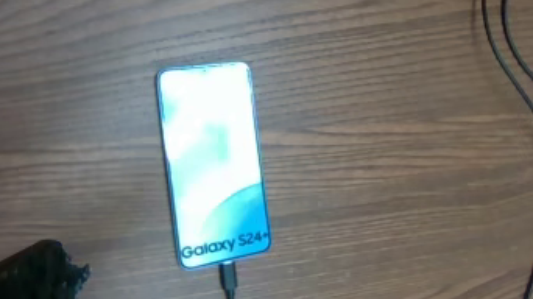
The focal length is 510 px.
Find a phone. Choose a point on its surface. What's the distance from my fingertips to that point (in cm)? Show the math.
Where the fingertips would meet: at (314, 270), depth ≈ 9.5 cm
Phone: at (204, 91), depth ≈ 40.8 cm
Ahead = object depth − fingertip depth = 40.8 − 9.5 = 31.3 cm
Right of the fingertips ≈ -9.1 cm
Down from the fingertips ≈ -3.4 cm
Distance = √(ahead² + right² + down²) = √(31.3² + (-9.1)² + (-3.4)²) = 32.8 cm
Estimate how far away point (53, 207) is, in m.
0.365
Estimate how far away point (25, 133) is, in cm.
36.2
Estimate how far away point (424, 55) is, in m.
0.510
